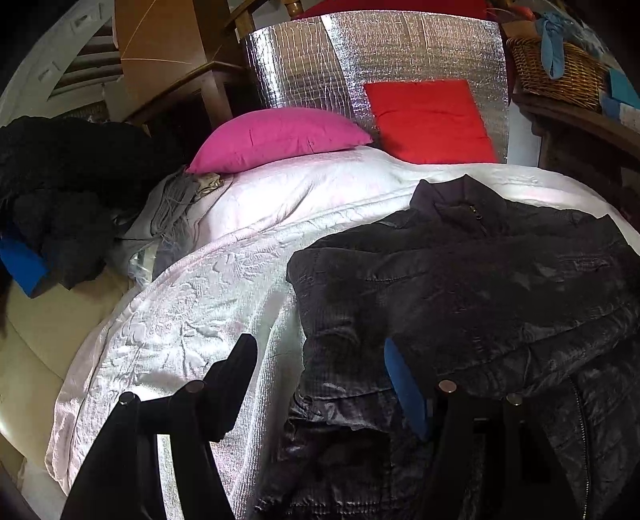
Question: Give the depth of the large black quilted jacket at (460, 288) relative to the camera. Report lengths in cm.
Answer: It's 17.3 centimetres away.

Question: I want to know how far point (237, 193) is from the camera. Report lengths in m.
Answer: Somewhere near 0.507 metres.

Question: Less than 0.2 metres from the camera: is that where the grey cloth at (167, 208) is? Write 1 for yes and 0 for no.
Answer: 0

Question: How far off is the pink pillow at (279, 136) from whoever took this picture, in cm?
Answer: Looks like 44.3 centimetres.

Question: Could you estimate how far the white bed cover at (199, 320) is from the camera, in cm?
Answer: 29.4 centimetres, roughly.

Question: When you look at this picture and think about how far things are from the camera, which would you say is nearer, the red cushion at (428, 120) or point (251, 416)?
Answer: Going with point (251, 416).

